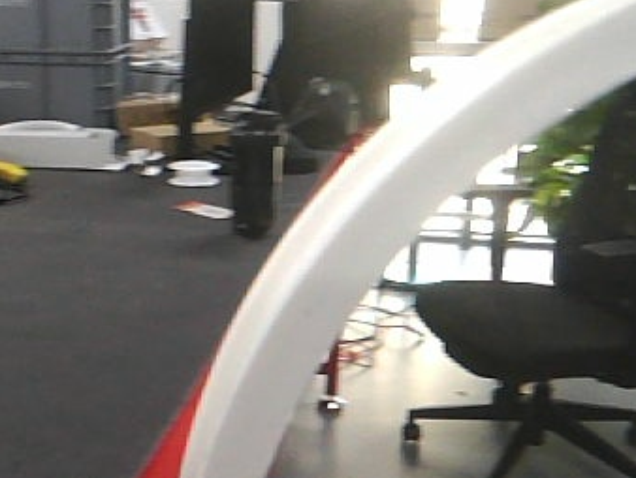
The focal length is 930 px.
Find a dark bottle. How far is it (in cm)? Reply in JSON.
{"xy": [258, 136], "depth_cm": 146.6}
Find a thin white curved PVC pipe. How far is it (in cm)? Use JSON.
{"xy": [635, 25], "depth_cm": 9.0}
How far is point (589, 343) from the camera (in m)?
2.03
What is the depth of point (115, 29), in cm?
239.2
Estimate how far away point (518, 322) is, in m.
2.12
